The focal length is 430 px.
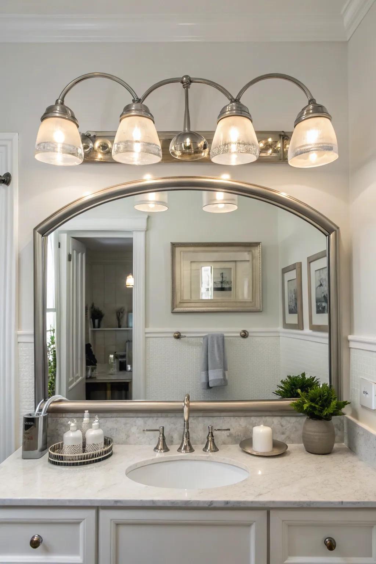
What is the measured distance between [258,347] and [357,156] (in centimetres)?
86

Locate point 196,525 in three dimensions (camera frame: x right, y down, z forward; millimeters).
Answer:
(24, 716, 1264)

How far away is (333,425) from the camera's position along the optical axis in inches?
64.1

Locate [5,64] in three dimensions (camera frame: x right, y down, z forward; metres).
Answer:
(-0.77, -0.92, 1.81)

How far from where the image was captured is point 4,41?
5.93 ft

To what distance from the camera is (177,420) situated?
1731 mm

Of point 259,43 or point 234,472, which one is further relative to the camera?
point 259,43

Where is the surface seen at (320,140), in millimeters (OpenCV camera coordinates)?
(451, -485, 1470)

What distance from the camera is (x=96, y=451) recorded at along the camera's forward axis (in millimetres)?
1521

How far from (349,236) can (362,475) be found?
91 cm

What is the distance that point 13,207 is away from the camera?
1.78 meters

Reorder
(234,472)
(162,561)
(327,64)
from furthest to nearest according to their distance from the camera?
(327,64)
(234,472)
(162,561)

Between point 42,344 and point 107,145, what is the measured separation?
2.83 feet

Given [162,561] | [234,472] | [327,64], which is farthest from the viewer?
[327,64]

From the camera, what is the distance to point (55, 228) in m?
1.78

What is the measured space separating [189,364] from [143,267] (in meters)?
0.44

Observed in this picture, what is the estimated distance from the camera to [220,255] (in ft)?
5.77

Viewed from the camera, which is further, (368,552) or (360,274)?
(360,274)

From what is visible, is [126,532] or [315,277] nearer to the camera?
[126,532]

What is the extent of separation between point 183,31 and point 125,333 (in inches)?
50.1

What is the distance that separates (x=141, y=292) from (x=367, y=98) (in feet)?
3.75

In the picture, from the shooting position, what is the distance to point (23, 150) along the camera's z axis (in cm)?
180

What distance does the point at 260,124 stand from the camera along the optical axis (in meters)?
1.82
